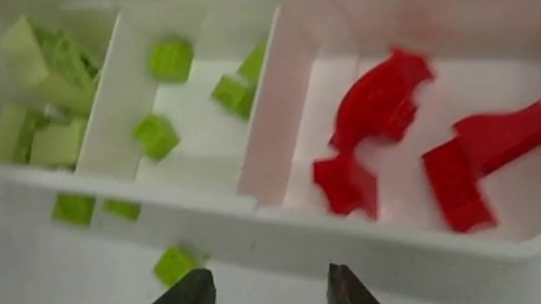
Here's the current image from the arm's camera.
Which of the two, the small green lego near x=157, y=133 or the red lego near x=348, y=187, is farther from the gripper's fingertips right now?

small green lego

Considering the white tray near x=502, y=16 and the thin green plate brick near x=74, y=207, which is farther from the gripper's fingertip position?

thin green plate brick

